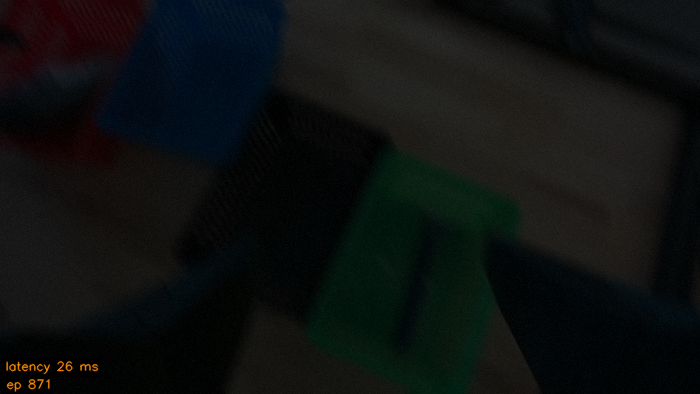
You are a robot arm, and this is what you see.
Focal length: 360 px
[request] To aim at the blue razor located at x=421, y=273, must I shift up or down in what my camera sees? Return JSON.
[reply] {"estimate": "down"}
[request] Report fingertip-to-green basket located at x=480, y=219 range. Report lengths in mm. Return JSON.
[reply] {"estimate_mm": 217}
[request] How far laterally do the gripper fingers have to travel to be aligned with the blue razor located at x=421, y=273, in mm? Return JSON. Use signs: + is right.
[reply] {"right_mm": 52}
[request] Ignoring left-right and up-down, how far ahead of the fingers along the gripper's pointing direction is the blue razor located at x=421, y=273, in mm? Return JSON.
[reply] {"estimate_mm": 168}
